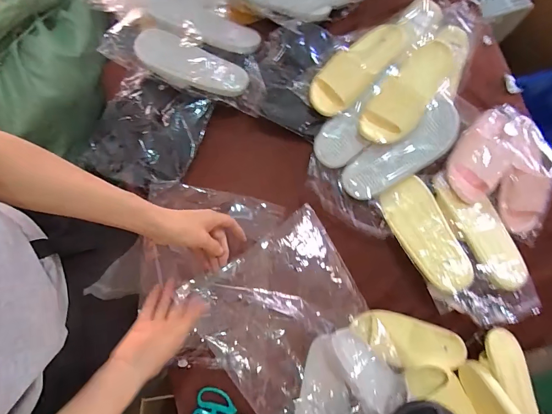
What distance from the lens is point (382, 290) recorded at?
29.13 inches

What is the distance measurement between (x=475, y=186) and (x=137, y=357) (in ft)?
2.39

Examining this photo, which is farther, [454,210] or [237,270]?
[454,210]

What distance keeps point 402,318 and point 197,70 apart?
70.1 cm

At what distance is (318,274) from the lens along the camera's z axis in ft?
1.85

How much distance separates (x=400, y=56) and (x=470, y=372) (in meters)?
0.67

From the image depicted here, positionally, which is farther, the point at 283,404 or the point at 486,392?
the point at 486,392

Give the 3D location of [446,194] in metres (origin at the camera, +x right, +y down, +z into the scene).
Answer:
(0.372, -0.028, 0.741)

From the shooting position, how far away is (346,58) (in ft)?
2.42

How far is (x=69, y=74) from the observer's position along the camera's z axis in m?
0.84

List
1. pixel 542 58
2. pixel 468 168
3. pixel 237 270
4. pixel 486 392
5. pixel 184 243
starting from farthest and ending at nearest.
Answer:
1. pixel 542 58
2. pixel 468 168
3. pixel 486 392
4. pixel 237 270
5. pixel 184 243

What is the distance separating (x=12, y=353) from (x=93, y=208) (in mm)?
162

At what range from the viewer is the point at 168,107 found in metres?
0.78

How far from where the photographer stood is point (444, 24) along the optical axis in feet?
2.52

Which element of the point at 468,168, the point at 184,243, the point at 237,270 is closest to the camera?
the point at 184,243

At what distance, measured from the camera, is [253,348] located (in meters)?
0.56

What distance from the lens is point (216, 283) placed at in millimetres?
519

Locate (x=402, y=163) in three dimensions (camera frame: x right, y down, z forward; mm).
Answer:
(281, -96, 750)

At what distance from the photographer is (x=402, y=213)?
0.74m

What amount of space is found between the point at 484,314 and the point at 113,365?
640mm

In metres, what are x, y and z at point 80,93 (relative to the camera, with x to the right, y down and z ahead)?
(-0.493, -0.286, 0.852)

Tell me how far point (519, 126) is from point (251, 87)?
0.64 meters

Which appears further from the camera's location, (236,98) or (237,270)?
(236,98)
